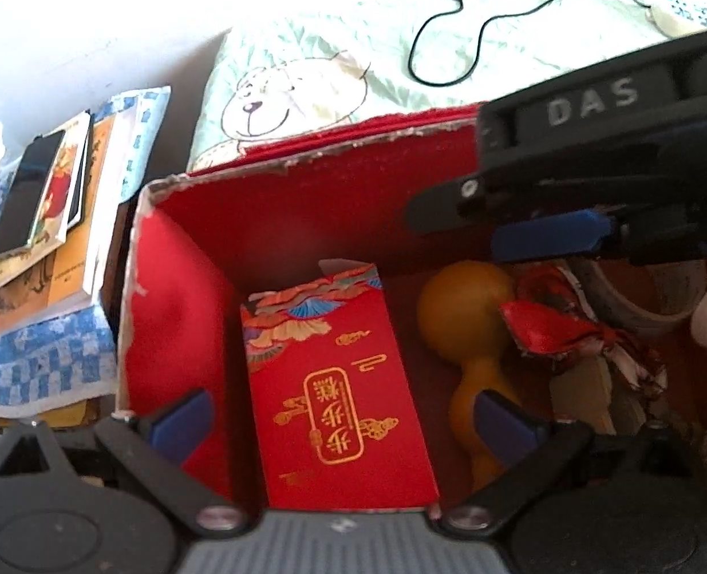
Camera-to-red box at (173, 310) range (cm)? Write numbers in words. eighteen centimetres
Camera-to-red envelope at (339, 396) range (cm)? Write numbers in words. twenty centimetres
Camera-to-point at (438, 481) range (cm)? Write numbers in words. twenty-one centimetres
Camera-to-point at (455, 135) range (cm)? Write numbers in words. seventeen centimetres
Camera-to-point at (290, 206) range (cm)? Write numbers in words. twenty centimetres
Camera-to-point at (395, 307) range (cm)? Write numbers in words. twenty-six centimetres
Does the camera see the point at (581, 250) from a shorter distance than the point at (290, 234)? yep
Using depth, how far is the red box at (173, 310) from the red envelope at (339, 396) (cm)? Write numbers in words. nine centimetres
